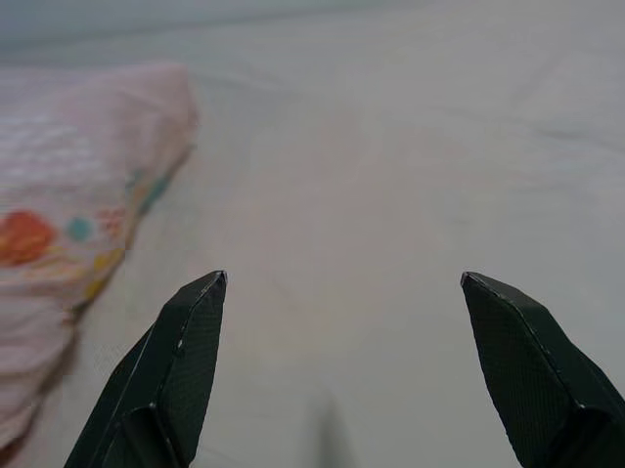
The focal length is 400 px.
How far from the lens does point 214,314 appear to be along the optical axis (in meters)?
0.098

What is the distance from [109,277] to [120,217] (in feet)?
0.179

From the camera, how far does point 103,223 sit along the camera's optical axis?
12.31 inches

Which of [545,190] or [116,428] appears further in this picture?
[545,190]

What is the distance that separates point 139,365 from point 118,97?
1.124 feet

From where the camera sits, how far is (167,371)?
7.1 centimetres

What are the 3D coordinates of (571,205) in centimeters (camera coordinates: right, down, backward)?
(20.0, -2.2, -30.4)

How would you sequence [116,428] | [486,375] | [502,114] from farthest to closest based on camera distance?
[502,114] > [486,375] > [116,428]

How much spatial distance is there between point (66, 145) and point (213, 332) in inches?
11.24

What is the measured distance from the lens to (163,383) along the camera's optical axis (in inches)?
2.74

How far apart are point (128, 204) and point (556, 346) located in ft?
1.108

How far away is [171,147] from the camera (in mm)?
389

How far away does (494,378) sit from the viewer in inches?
3.76

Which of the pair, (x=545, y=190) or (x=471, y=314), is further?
(x=545, y=190)

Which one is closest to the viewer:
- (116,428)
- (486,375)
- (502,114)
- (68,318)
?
(116,428)

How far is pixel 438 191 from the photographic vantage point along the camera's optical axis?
335 millimetres

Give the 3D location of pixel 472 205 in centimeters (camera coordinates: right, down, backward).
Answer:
(12.9, -2.3, -31.7)

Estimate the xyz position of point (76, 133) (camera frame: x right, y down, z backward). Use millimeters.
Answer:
(-189, -81, -316)

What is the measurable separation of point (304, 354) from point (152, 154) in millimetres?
243

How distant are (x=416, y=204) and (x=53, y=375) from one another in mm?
286

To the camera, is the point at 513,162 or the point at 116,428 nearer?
the point at 116,428

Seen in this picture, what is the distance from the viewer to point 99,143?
32.6 centimetres

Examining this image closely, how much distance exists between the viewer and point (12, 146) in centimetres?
28.4
